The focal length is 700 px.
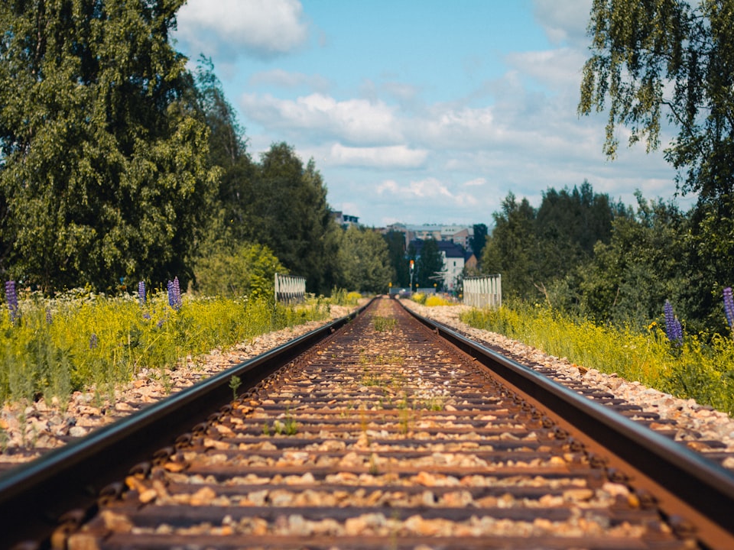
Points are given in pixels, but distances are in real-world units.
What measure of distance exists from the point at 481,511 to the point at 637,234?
1970cm

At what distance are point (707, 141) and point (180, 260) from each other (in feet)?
64.5

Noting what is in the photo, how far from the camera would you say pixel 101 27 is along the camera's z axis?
25721 millimetres

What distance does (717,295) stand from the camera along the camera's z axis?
49.5ft

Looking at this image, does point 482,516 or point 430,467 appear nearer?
point 482,516

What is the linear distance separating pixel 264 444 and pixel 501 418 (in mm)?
2054

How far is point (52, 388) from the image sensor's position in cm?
655

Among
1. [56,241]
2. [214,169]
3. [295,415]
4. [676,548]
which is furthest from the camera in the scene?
[214,169]

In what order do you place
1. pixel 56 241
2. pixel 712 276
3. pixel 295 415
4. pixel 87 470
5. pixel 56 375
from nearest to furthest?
pixel 87 470 < pixel 295 415 < pixel 56 375 < pixel 712 276 < pixel 56 241

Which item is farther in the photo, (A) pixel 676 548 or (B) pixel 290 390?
(B) pixel 290 390

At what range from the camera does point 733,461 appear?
398cm

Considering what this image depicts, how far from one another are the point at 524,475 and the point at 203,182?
82.7 feet

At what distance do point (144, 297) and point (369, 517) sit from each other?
379 inches

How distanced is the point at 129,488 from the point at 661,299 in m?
19.2

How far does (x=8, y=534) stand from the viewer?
2793 millimetres

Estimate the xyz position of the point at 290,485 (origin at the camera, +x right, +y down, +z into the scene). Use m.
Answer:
(-0.39, 1.08, 3.58)

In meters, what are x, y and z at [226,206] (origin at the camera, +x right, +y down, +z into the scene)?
(-10.31, -5.03, 51.51)

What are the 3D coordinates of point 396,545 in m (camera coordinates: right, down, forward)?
(0.11, 1.03, 2.67)

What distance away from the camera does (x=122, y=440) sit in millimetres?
3986

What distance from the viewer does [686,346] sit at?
918cm

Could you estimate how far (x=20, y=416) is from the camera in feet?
16.2

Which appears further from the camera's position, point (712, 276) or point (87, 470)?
point (712, 276)

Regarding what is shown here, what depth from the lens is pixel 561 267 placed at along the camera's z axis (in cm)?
4295
